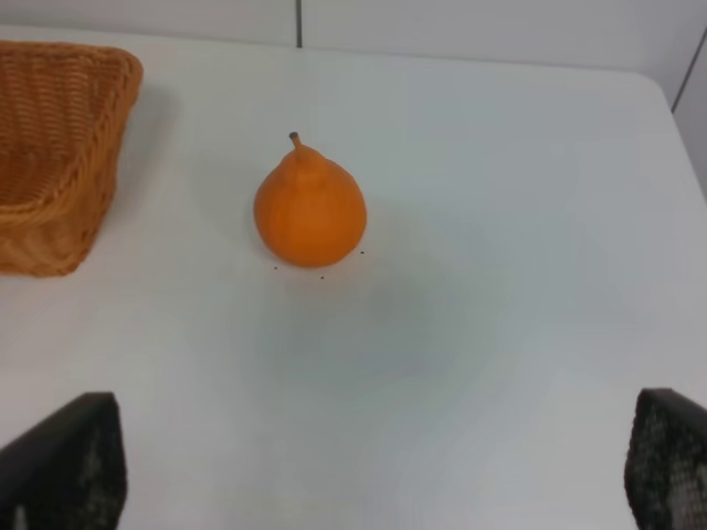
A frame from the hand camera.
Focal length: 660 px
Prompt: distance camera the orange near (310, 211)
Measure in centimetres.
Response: about 44.7 cm

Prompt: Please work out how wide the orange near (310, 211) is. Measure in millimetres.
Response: about 81 mm

